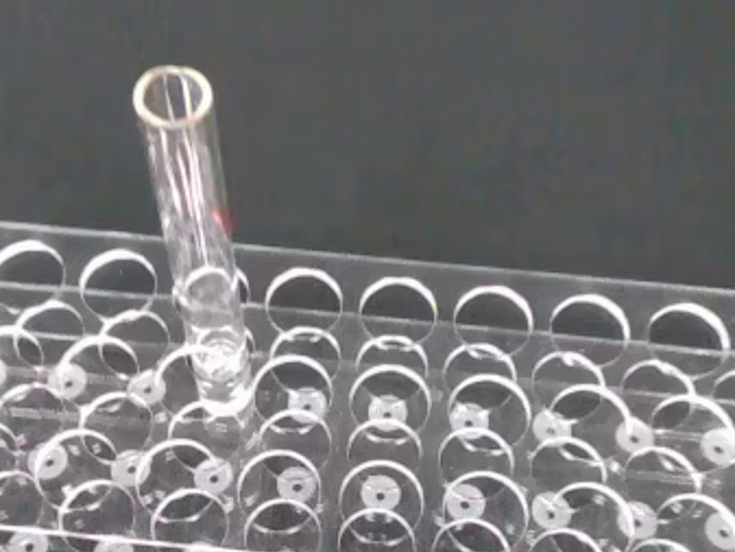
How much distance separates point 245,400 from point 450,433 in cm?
5.9

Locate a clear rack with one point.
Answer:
(336, 470)

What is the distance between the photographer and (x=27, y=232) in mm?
346

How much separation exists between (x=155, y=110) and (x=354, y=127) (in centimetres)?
18.3

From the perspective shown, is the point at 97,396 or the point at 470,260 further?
the point at 470,260

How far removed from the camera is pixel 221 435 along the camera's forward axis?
375 millimetres

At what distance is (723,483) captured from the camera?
386 mm

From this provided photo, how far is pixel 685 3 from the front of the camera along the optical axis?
48.3 cm

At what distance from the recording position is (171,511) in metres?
0.374

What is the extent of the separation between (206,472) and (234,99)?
0.142m

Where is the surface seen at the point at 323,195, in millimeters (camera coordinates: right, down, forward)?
(-14, -27, 439)

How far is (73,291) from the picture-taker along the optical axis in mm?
355

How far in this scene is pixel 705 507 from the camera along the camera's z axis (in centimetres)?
38.3

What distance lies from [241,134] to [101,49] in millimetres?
63

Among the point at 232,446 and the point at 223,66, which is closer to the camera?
the point at 232,446

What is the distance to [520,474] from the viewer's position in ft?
1.256

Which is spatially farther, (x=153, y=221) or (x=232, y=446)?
(x=153, y=221)

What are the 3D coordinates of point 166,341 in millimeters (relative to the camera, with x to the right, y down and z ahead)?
(-58, 19, 383)
